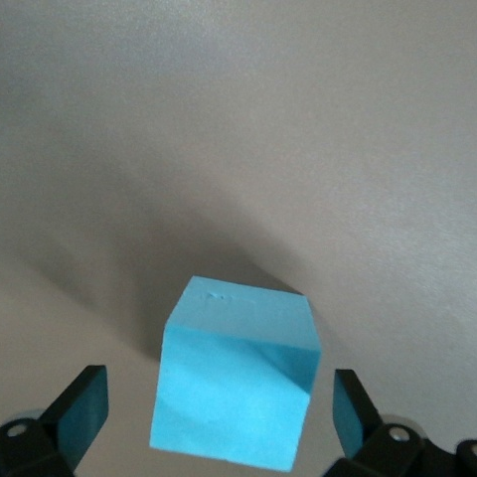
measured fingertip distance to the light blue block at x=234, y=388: 17mm.
